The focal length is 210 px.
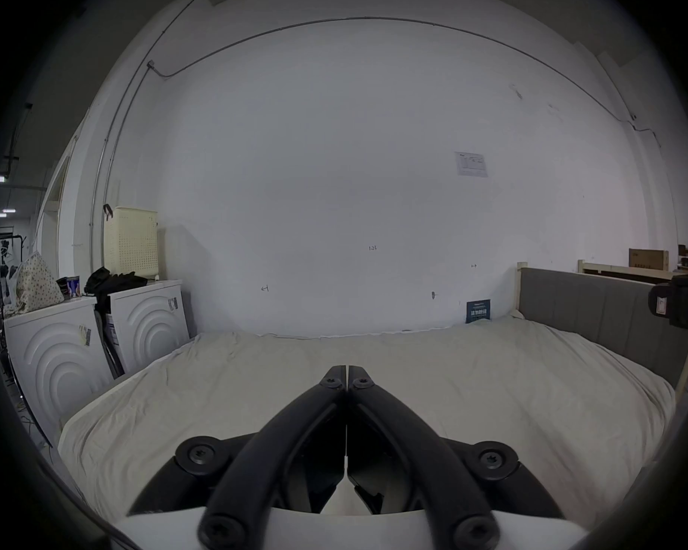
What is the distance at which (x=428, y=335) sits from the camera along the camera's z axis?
997 mm

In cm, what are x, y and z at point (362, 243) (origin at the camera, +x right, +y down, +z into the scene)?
(9.8, -17.4, 114.3)

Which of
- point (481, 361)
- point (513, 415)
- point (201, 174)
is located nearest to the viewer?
point (513, 415)

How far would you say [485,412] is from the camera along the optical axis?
1.303ft

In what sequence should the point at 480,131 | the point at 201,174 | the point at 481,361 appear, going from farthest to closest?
the point at 201,174, the point at 480,131, the point at 481,361

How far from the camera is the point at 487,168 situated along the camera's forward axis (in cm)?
104.3

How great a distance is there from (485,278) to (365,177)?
938mm

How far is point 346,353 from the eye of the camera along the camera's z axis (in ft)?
2.873

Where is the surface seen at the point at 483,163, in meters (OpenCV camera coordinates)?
(0.882, -0.714, 1.042)

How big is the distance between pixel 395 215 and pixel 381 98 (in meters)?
0.804

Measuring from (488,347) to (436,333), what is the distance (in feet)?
0.988

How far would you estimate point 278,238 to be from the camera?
1.171 m

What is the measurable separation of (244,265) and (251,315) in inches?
12.34

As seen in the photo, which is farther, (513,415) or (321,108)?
(321,108)

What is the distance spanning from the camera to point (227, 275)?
122.3 centimetres

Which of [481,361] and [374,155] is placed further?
[374,155]

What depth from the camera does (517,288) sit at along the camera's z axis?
40.64 inches

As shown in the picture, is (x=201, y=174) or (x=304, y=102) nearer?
(x=304, y=102)

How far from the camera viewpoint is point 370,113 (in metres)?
1.054

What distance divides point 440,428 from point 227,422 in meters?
0.548

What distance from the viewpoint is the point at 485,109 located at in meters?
0.985

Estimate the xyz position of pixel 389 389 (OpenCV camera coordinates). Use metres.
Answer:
(0.139, 0.354, 0.584)

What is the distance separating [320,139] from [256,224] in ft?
2.068
